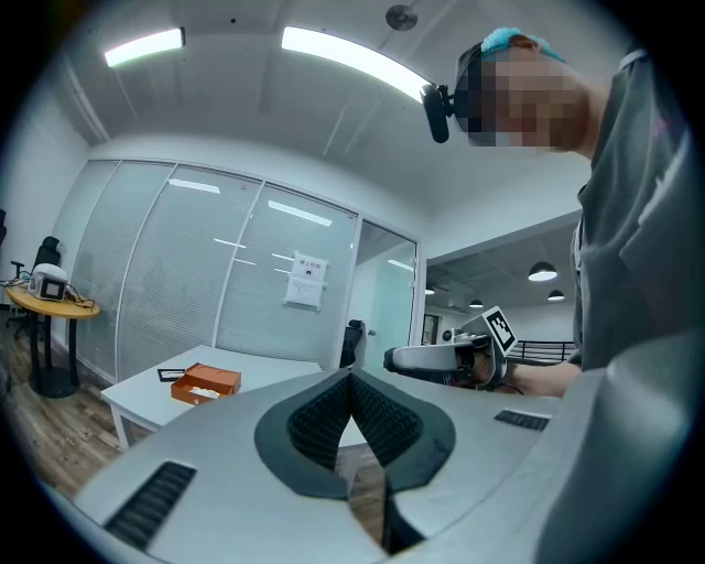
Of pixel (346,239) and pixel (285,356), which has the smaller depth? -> pixel (285,356)
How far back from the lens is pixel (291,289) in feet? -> 4.7 ft
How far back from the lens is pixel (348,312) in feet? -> 5.3 ft
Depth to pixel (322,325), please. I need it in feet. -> 5.0 ft
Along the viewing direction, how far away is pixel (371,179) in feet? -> 6.6 ft
